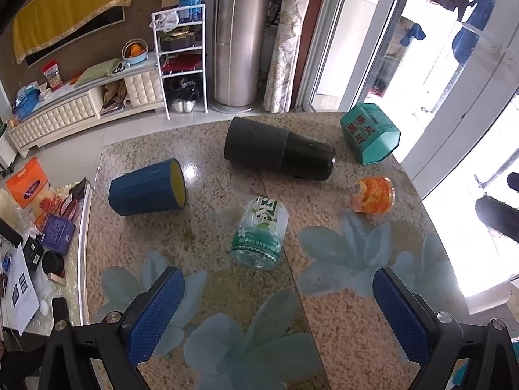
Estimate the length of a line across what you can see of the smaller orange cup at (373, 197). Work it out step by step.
True size: about 6.3 cm
Edges: (373, 176), (373, 215)
Size in the image = 215 - 176 = 39 px
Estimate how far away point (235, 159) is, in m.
0.35
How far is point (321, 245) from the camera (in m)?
0.34
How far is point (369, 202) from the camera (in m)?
0.34
